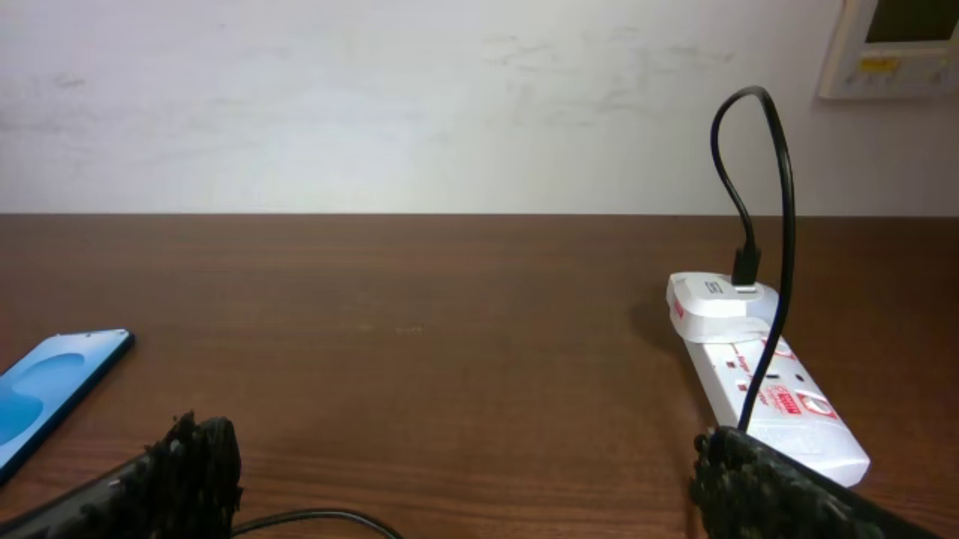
Along the approach vector, what's the offset from the TCP to the phone (centimeters)?

~21.9 cm

Lateral shift needed to align the end effector with the phone (centimeters)?

31.8 cm to the left

For alignment with the white adapter at (797, 425), would you move the gripper left or right?

right

